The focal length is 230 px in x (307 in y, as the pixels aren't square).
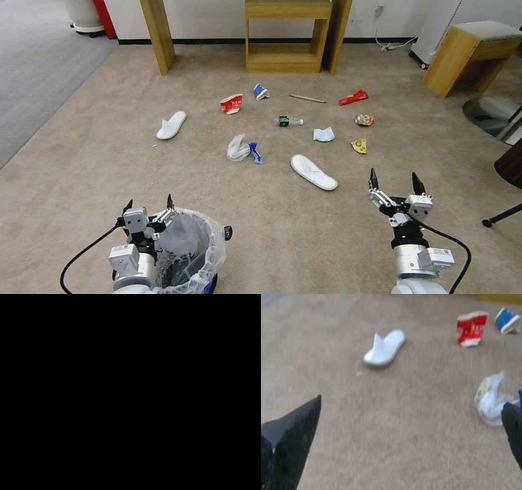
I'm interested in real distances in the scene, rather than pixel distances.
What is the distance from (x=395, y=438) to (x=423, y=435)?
7.8cm

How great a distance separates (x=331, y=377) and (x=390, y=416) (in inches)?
10.79

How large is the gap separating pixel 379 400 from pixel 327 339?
43.5 centimetres

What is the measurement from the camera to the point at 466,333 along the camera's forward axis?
1.007 m

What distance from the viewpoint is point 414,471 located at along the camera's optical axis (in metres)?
0.558

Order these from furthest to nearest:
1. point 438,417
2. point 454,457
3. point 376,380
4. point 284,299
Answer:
point 284,299 > point 376,380 > point 438,417 > point 454,457

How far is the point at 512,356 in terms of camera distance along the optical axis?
961 millimetres

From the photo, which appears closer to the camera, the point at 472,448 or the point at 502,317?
the point at 472,448

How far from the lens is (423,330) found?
1128 mm

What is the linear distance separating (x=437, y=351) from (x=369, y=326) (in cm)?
36.6

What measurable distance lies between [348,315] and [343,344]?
28.3 cm

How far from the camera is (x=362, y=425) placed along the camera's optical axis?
66.8cm

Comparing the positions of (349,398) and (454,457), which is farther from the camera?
(349,398)

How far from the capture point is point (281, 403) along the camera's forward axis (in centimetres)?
73.8

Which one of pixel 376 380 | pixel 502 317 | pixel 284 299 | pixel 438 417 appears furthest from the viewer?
pixel 284 299

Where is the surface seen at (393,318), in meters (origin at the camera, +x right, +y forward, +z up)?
(0.012, 1.230, 0.283)

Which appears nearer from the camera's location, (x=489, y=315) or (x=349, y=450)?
(x=349, y=450)

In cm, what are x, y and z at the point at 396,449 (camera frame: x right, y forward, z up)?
(1.5, 60.7, -11.4)

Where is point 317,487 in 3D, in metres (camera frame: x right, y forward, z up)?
(-0.167, 0.526, -0.164)

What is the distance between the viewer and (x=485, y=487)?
525mm

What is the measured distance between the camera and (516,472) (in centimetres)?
55.6

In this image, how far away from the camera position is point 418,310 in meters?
1.311

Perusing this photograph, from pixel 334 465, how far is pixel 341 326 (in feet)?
2.292
